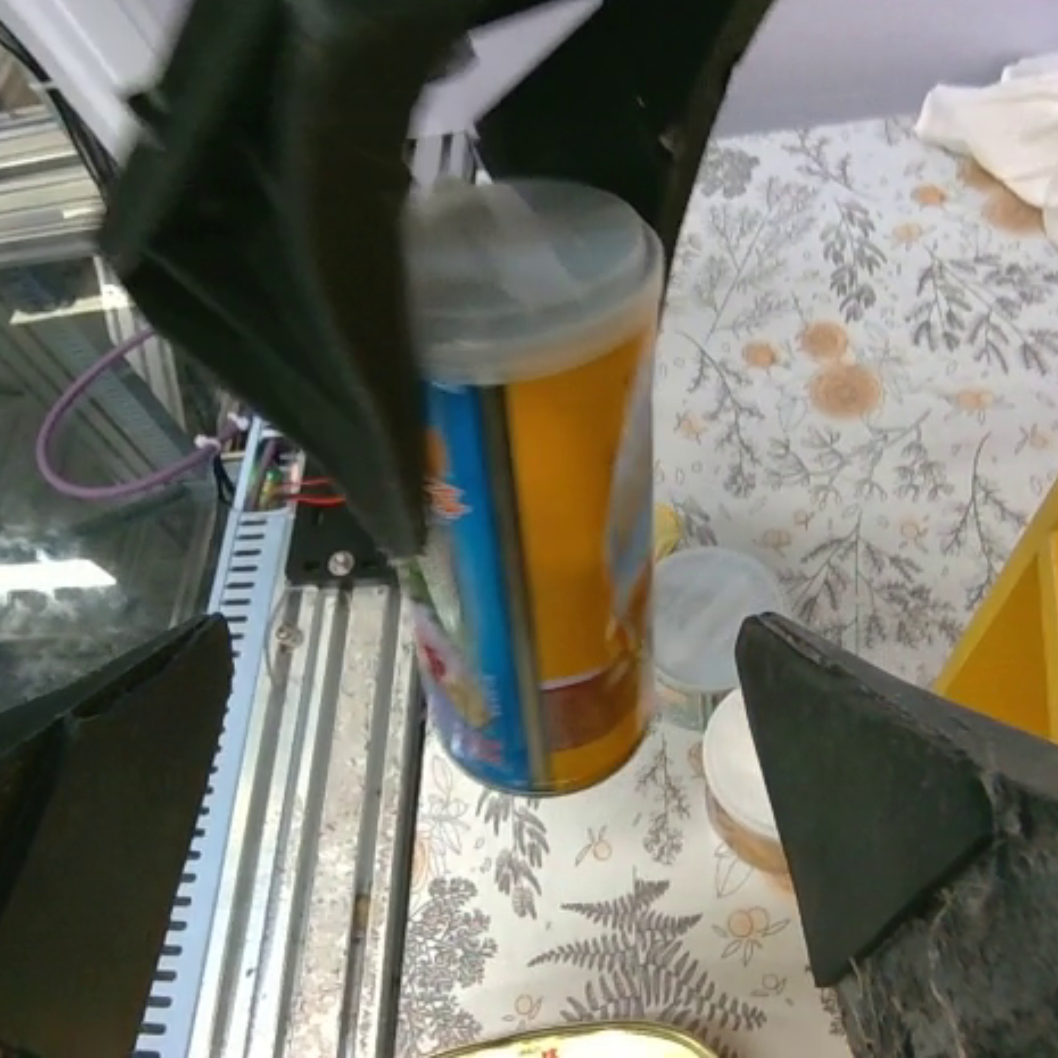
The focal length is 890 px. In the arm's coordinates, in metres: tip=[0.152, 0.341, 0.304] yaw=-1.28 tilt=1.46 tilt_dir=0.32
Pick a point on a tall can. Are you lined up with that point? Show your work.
Tall can: at (535, 274)
Spot straight below the gripper: (621, 927)
Offset right in the picture ≈ 0.014 m, after correcting for the viewing angle (in raw pixels, the point is left of the landing spot)
Offset up in the picture ≈ 0.054 m
Picture right, in the arm's axes = (cos(yaw), sin(yaw)) = (cos(-1.28), sin(-1.28)) = (0.287, -0.958)
Picture up, in the arm's axes = (-sin(yaw), cos(yaw)) = (0.958, 0.287)
Move = offset right × picture right + offset up × picture up = 0.014 × (0.287, -0.958) + 0.054 × (0.958, 0.287) = (0.056, 0.002) m
Target = tip + move = (0.152, 0.341) + (0.056, 0.002) = (0.208, 0.343) m
Length of the move = √(0.056² + 0.002²) = 0.056 m
Lined up (within 0.02 m)? 0.056 ≥ 0.02, so no
